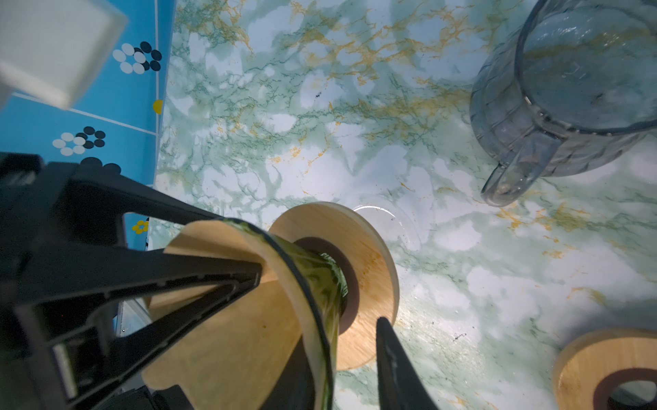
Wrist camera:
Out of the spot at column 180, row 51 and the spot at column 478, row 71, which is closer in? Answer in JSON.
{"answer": "spot at column 478, row 71"}
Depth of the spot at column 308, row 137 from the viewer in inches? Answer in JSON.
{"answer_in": 11.2}
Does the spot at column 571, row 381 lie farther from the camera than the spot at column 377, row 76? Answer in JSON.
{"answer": false}
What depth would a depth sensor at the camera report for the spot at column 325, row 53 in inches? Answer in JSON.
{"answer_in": 10.5}
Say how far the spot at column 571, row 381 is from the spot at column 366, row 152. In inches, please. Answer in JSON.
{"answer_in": 9.5}
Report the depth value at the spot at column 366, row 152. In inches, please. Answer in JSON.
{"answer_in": 10.0}
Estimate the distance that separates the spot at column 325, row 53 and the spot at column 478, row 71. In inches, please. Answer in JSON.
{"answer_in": 6.4}
